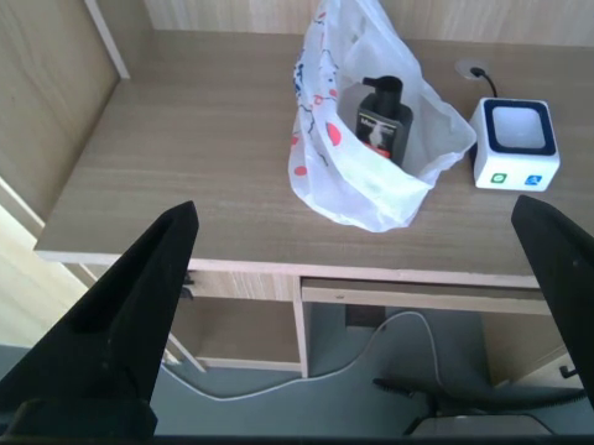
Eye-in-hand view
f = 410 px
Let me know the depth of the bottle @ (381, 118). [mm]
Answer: Depth: 461 mm.
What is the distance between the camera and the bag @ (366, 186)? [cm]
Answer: I'd say 44.9 cm.
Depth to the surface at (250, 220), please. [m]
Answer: Estimated at 0.497 m.
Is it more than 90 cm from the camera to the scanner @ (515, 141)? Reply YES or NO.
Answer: NO
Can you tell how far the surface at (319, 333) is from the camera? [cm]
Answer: Depth: 110.7 cm.
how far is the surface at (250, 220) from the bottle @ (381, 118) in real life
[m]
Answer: Estimated: 0.193 m.
